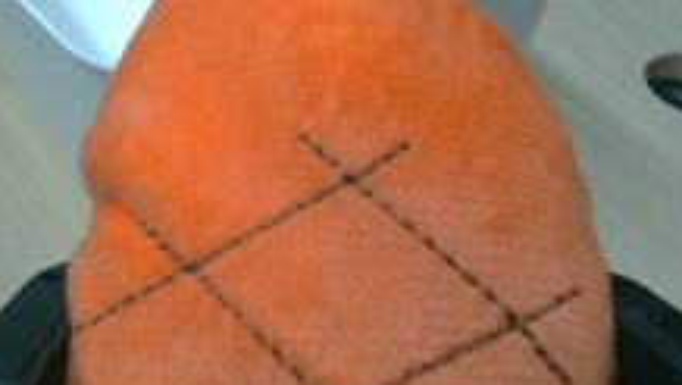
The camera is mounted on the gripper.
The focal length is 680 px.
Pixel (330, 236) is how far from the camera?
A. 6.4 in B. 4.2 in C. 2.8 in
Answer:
C
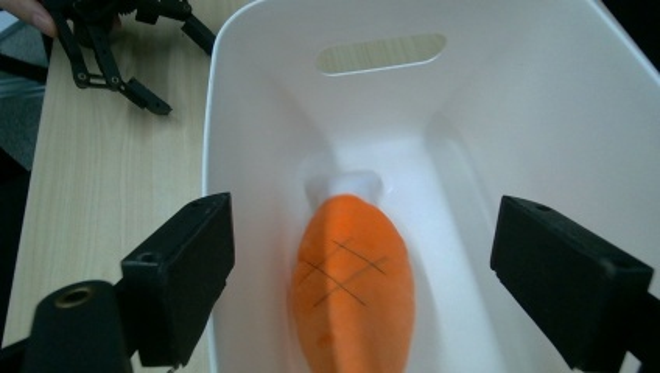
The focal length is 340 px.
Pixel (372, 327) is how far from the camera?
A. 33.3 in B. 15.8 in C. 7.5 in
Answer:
C
